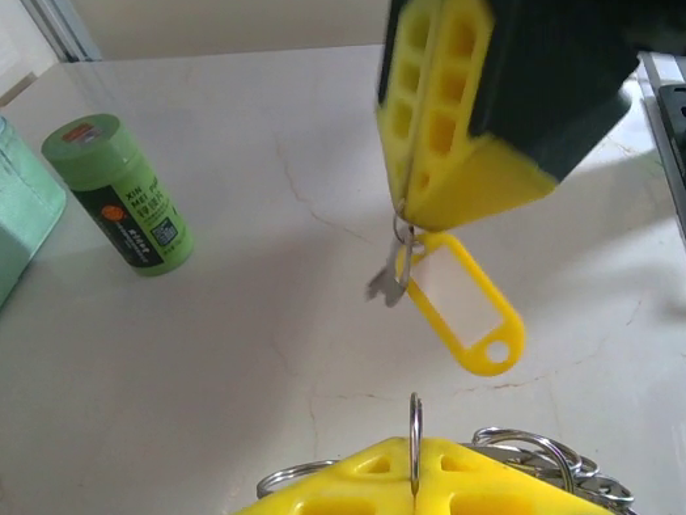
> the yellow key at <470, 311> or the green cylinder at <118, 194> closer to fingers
The yellow key
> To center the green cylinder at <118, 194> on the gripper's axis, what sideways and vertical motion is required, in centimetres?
Left: 19.0 centimeters and down: 2.3 centimeters
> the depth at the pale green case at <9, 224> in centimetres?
38.6 centimeters
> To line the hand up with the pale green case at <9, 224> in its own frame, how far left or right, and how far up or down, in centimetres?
Left: 30.7 centimeters and down: 6.1 centimeters
